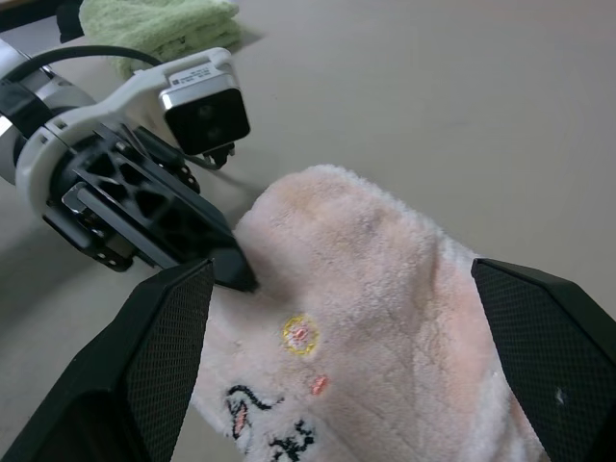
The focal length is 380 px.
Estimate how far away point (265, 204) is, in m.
0.234
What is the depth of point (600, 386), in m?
0.060
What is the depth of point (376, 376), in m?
0.162
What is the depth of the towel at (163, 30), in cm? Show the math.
True size ≈ 16.2 cm
Opposite edges: (84, 30), (240, 30)
Size in the image = 240 - 84 = 156 px
Depth = focal length · true size / size in the image = 380 · 16.2 / 156 = 39.5 cm
